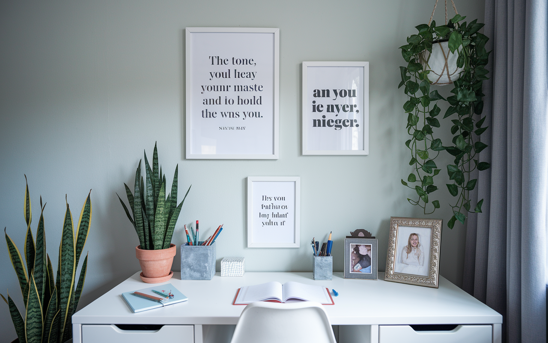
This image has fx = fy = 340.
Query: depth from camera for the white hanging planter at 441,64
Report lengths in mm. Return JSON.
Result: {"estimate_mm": 1163}
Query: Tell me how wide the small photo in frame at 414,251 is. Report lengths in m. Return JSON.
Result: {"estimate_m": 0.183}
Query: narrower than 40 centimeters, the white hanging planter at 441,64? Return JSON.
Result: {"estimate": true}
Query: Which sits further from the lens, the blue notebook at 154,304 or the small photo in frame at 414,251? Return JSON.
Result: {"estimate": "small photo in frame"}
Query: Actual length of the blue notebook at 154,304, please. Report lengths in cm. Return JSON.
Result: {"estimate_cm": 18.1}
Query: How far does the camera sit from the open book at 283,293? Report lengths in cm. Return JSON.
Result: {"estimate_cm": 108.4}
